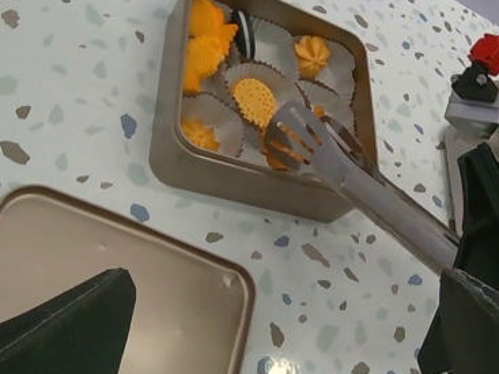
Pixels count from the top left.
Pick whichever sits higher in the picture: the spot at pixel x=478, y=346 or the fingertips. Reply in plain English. In the picture, the fingertips appear higher than the spot at pixel x=478, y=346.
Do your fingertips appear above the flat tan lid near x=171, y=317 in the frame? Yes.
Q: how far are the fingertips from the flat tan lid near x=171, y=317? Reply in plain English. Distance is 24.5 cm.
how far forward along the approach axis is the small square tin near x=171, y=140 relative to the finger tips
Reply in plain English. The small square tin near x=171, y=140 is 19.4 cm ahead.
